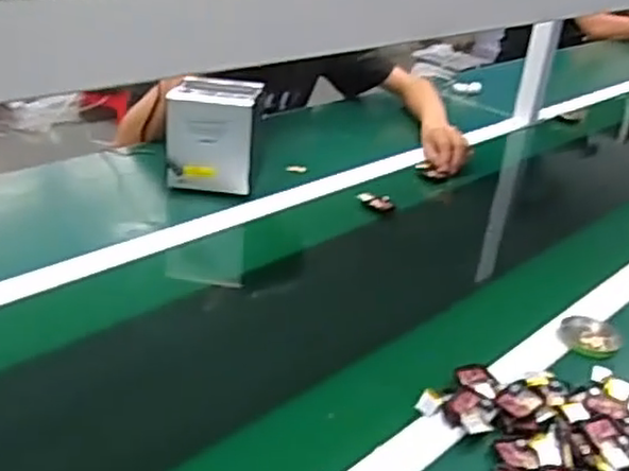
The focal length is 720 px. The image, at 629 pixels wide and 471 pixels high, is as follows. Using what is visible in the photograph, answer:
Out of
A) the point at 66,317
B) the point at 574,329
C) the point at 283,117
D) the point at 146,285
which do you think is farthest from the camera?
the point at 283,117

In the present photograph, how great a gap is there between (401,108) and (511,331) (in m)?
0.872

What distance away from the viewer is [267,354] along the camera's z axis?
0.711 meters

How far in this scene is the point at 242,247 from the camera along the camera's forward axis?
109.6 cm

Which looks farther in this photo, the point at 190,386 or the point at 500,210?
the point at 500,210

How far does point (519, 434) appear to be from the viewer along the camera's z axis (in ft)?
2.144

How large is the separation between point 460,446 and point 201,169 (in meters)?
0.572

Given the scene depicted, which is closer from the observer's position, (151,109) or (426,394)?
(426,394)

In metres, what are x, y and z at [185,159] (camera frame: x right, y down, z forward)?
(-0.186, -0.110, 1.037)

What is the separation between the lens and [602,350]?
80.9 cm

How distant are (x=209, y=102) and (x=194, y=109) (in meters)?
0.026

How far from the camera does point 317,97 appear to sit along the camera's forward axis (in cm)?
155.6

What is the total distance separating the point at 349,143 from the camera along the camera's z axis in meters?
1.487

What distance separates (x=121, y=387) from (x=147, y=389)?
0.022 meters

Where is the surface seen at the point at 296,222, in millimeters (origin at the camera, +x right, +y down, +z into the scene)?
(-27, -20, 1097)

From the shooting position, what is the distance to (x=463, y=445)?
2.104 ft

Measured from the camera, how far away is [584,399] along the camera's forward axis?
0.674m

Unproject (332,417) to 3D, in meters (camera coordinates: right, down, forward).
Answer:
(0.016, 0.169, 0.669)

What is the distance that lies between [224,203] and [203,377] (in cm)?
45.1

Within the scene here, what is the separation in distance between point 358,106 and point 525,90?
1.158 ft

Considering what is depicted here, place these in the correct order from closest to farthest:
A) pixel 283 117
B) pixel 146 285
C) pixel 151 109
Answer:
pixel 146 285 → pixel 151 109 → pixel 283 117

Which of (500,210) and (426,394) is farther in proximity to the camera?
(500,210)

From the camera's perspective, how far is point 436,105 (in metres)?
1.438
